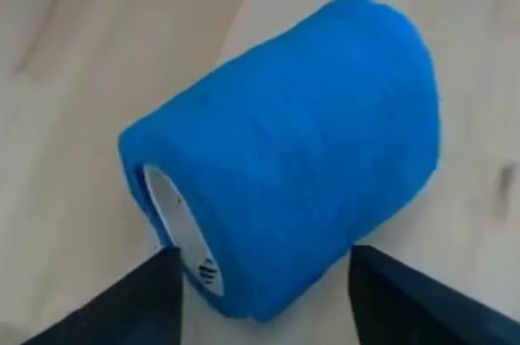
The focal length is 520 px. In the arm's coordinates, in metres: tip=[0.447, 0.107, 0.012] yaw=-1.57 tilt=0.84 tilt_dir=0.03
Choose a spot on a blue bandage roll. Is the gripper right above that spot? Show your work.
Blue bandage roll: pixel (292, 143)
Spot straight below the gripper: (271, 270)
Offset right in the image ≈ 0.003 m
Offset up in the image ≈ 0.015 m
Image right, in the arm's axes = (cos(yaw), sin(yaw)) = (cos(-1.57), sin(-1.57)) = (0.001, -1.000)
Image up, in the arm's axes = (-sin(yaw), cos(yaw)) = (1.000, 0.001)
Move = offset right × image right + offset up × image up = 0.003 × (0.001, -1.000) + 0.015 × (1.000, 0.001) = (0.015, -0.003) m
Target = tip + move = (0.447, 0.107) + (0.015, -0.003) = (0.462, 0.104) m
Length of the move = √(0.015² + (-0.003)²) = 0.015 m
Lined up (within 0.02 m)? 0.015 < 0.02, so yes
